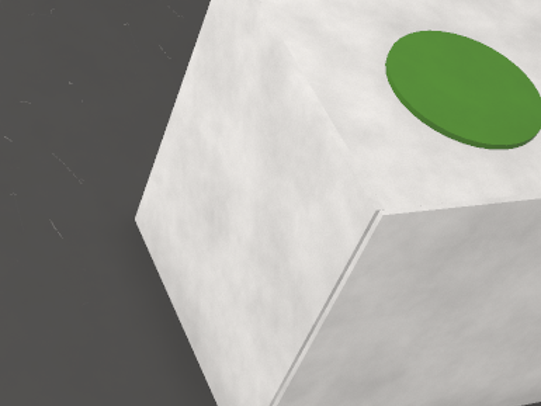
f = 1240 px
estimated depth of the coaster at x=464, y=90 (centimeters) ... 76.4
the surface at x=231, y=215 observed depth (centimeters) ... 81.3
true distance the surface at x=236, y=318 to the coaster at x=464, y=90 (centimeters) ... 20.8
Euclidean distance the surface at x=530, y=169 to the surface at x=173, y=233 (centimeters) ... 27.5
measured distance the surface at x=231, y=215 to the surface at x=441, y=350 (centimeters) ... 16.5
